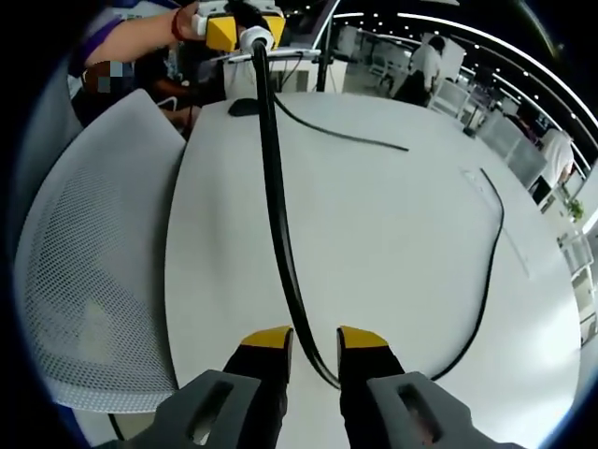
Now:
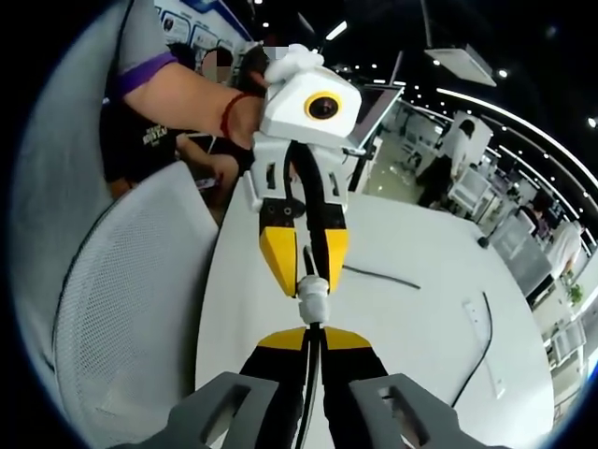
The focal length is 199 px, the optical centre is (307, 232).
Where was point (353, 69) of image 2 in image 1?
[305, 10]
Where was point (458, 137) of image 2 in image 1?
[427, 52]
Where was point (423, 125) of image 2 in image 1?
[391, 51]
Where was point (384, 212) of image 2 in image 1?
[355, 102]
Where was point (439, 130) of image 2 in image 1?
[409, 54]
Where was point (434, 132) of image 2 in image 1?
[404, 56]
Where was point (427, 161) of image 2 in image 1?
[400, 81]
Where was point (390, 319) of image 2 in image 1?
[382, 174]
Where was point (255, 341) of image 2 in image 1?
[227, 212]
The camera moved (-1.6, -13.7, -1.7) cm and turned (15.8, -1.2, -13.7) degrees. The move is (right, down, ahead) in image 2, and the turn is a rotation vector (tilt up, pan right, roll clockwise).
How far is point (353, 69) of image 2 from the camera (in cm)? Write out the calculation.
In image 1: (305, 10)
Lens distortion: too large to triangulate
Depth by eye ≈ 387.4 cm
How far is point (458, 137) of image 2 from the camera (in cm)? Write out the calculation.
In image 1: (427, 52)
Lens distortion: too large to triangulate
Depth by eye ≈ 205.0 cm
